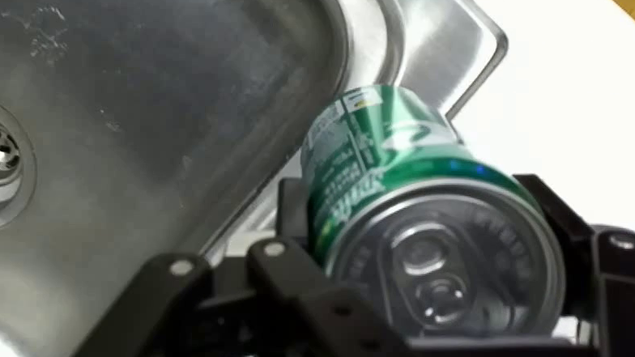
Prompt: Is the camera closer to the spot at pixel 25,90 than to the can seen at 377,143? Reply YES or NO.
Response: NO

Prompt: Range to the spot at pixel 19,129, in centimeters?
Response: Around 44.6 centimeters

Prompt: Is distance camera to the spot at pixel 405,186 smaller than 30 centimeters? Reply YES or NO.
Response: YES

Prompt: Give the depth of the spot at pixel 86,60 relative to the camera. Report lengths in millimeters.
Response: Around 427 millimeters

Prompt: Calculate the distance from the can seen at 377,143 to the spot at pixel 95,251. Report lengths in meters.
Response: Around 0.366 meters

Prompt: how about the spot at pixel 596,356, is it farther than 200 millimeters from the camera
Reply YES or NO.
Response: NO

